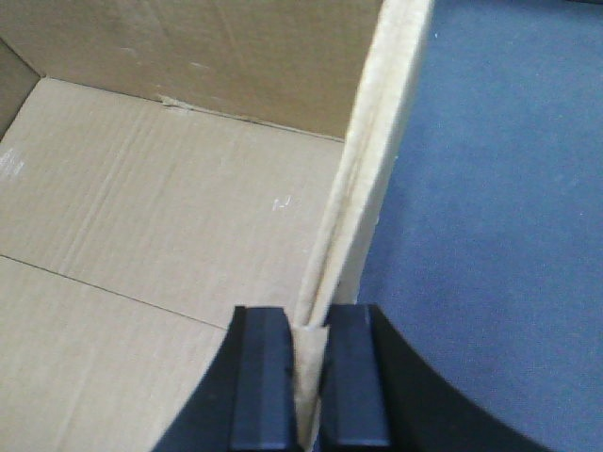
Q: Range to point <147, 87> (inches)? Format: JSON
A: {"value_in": 13.3}
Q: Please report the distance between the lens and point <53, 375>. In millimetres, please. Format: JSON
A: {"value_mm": 291}
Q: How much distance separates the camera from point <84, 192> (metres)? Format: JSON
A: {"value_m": 0.341}
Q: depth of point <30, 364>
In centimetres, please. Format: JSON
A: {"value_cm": 29.6}
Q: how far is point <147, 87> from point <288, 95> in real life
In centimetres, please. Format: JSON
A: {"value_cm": 11.3}
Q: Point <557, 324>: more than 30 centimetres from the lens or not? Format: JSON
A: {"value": true}
